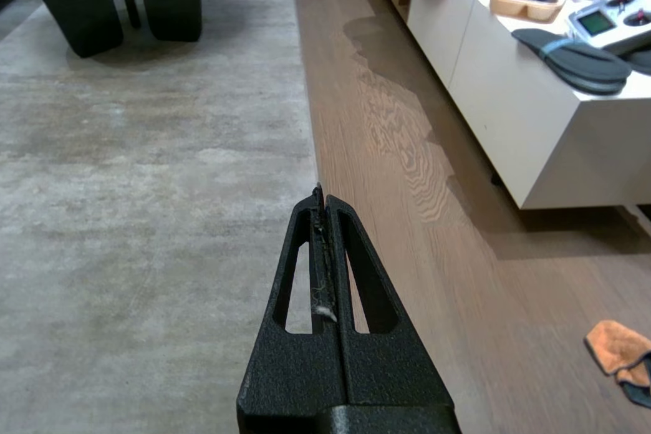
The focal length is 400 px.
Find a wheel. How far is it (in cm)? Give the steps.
Position in the image: (175, 30)
Endpoints: (148, 20), (201, 20)
Size in the image = 201 − 148 = 53 px
Physical size ≈ 25.1 cm
Depth = focal length × physical size / size in the image = 400 × 25.1 / 53 = 189.4 cm
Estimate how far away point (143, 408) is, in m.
0.780
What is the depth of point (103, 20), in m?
1.750
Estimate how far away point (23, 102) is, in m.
1.555
